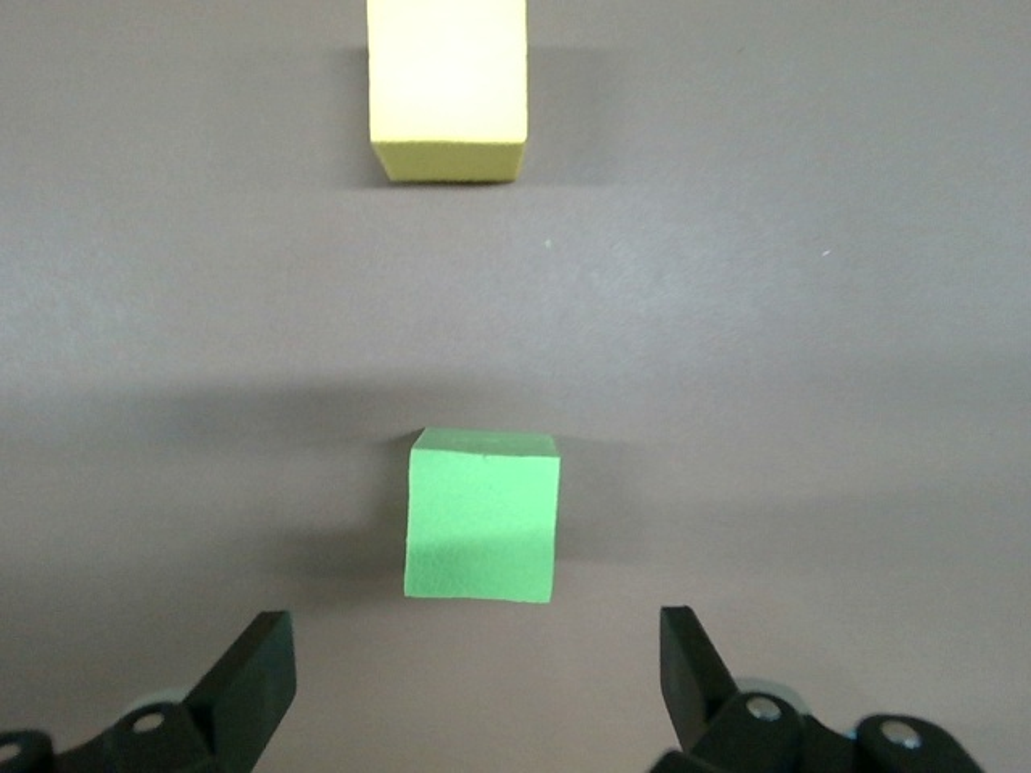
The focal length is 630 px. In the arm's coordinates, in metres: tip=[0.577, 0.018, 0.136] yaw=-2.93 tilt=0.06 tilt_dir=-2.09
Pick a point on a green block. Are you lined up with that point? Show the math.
Green block: pixel (485, 512)
Going straight down, the gripper lands at: (481, 520)
Gap right in the image ≈ 0.002 m
Gap up in the image ≈ 0.003 m
Image right, in the arm's axes = (cos(yaw), sin(yaw)) = (cos(-2.93), sin(-2.93)) = (-0.978, -0.210)
Image up, in the arm's axes = (-sin(yaw), cos(yaw)) = (0.210, -0.978)
Move = gap right × image right + gap up × image up = 0.002 × (-0.978, -0.210) + 0.003 × (0.210, -0.978) = (-0.001, -0.003) m
New position = tip + move = (0.577, 0.018) + (-0.001, -0.003) = (0.576, 0.015) m
Distance to move = √((-0.001)² + (-0.003)²) = 0.003 m
Lined up (within 0.02 m)? 0.003 < 0.02, so yes
